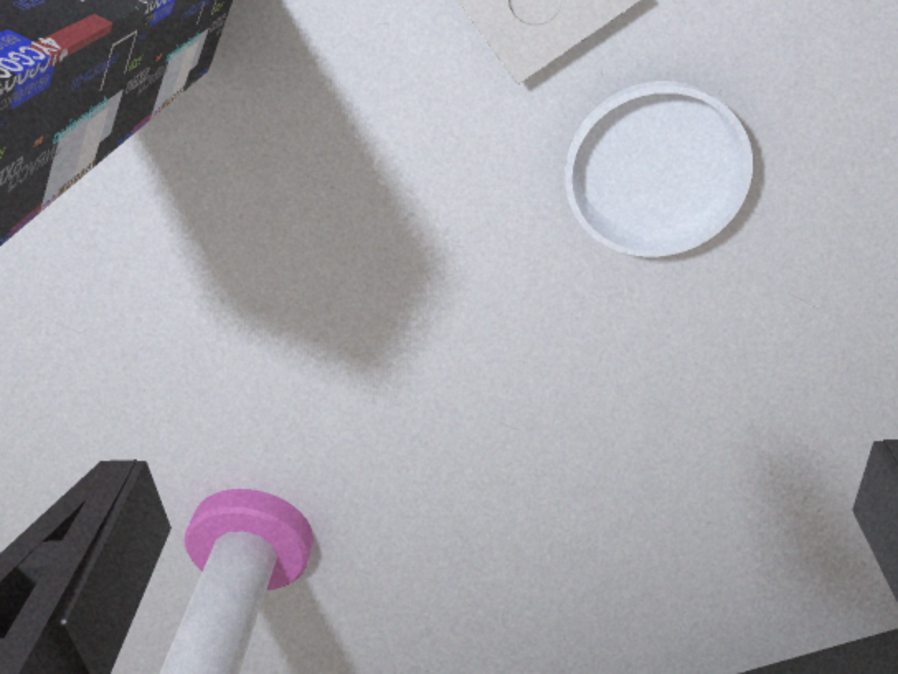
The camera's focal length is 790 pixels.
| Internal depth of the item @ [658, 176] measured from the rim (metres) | 0.017 |
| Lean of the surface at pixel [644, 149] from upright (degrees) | 90 |
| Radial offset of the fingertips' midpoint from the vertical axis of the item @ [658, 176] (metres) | 0.113 |
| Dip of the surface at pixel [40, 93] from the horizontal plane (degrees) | 90 |
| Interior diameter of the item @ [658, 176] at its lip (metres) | 0.087 |
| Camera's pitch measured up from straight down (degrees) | 36 |
